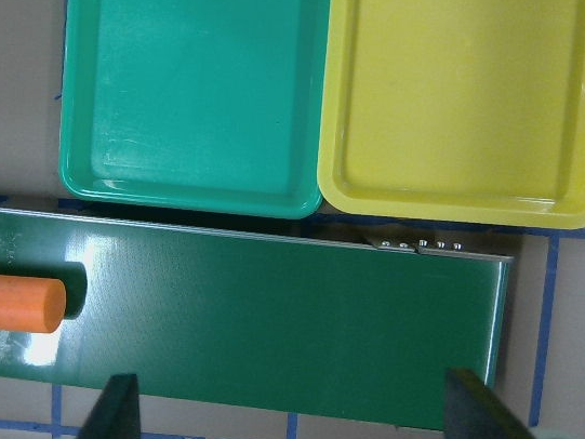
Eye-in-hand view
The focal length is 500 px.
Query: The green tray at x=195, y=60: how far above or below the gripper axis, as the wrist camera sees it? Use centimeters.
Result: Roughly 15.7 cm up.
Query: Distance the end effector must still advance to come level with the green tray at x=195, y=60? Use centimeters.
Result: Roughly 34.3 cm.
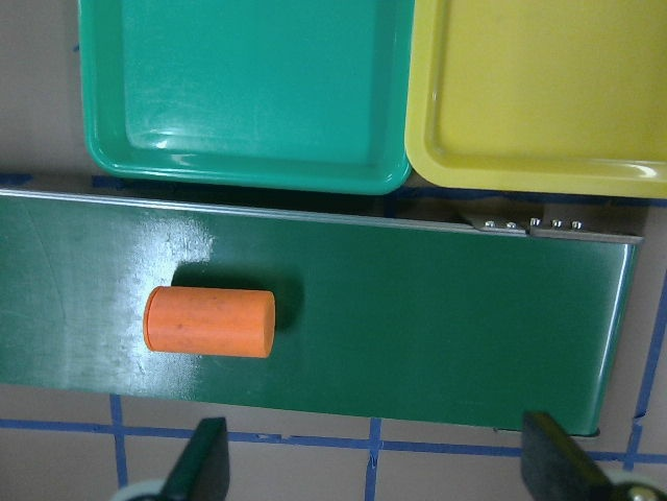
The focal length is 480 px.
Query: The green tray at x=246, y=93: how far above or below the gripper axis, as the wrist camera sees it? Use centimeters.
Result: Roughly 15.5 cm up.
Query: Distance the end effector must still advance to come level with the green tray at x=246, y=93? Use centimeters.
Result: Roughly 23.8 cm.
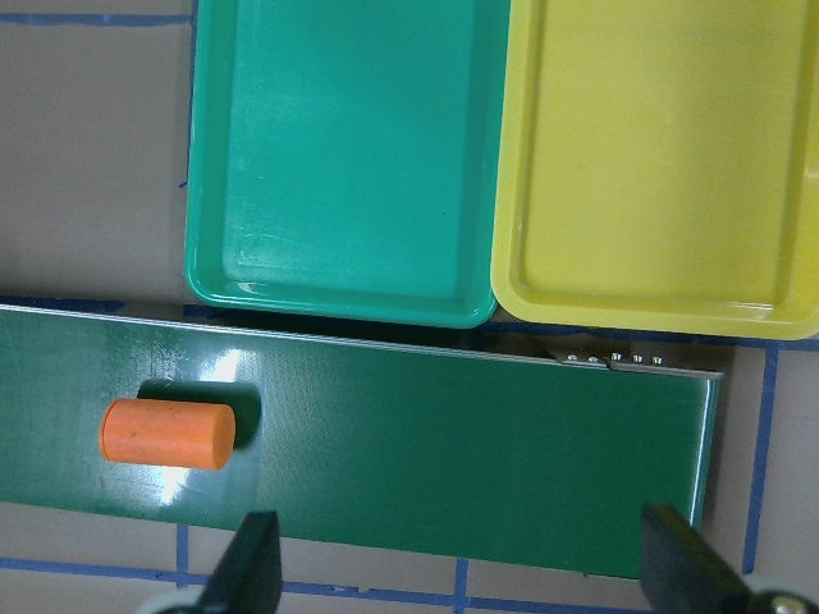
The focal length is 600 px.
Query: The green tray at x=346, y=134: how far above or below the gripper axis, as the wrist camera sees it? Use centimeters.
Result: Roughly 16.1 cm up.
Query: Distance the end effector must still advance to come level with the green tray at x=346, y=134? Use centimeters.
Result: Roughly 34.2 cm.
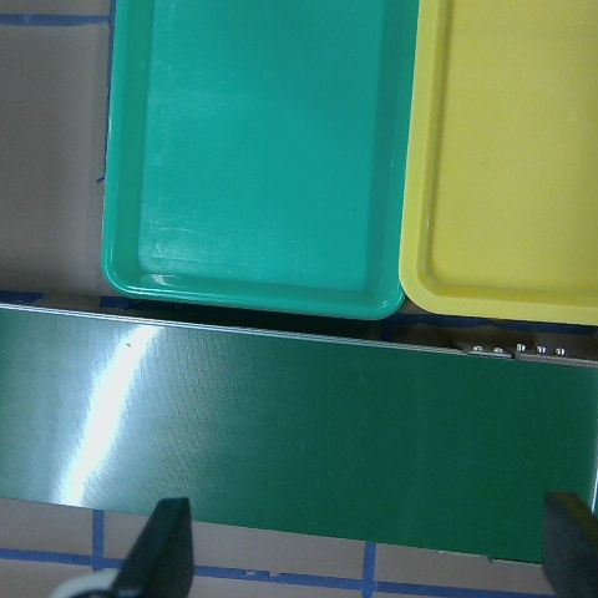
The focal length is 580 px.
Query: The green tray at x=261, y=111: how far above or below the gripper axis, as the wrist camera sees it? Use centimeters.
Result: Roughly 17.7 cm up.
Query: Distance the end effector must still advance to come level with the green tray at x=261, y=111? Use centimeters.
Result: Roughly 34.4 cm.
